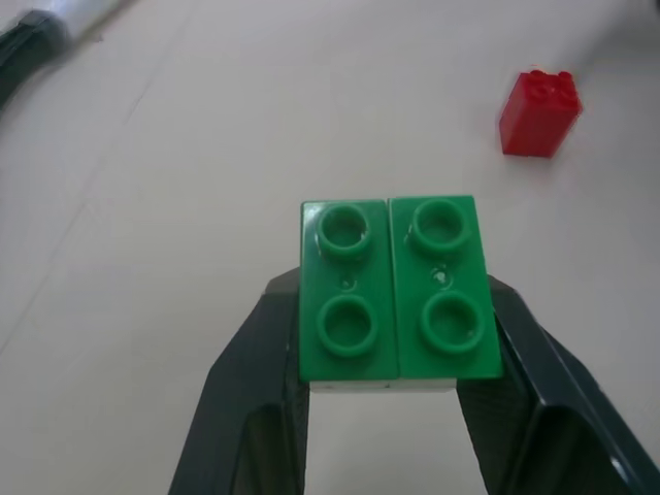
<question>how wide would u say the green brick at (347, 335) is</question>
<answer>Side to side, the width of the green brick at (347, 335) is about 1.6 centimeters.</answer>
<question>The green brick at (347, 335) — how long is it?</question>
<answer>The real-world length of the green brick at (347, 335) comes to approximately 3.0 centimeters.</answer>
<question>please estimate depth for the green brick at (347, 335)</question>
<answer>From the viewpoint of this photo, the green brick at (347, 335) is 6.8 centimeters away.</answer>
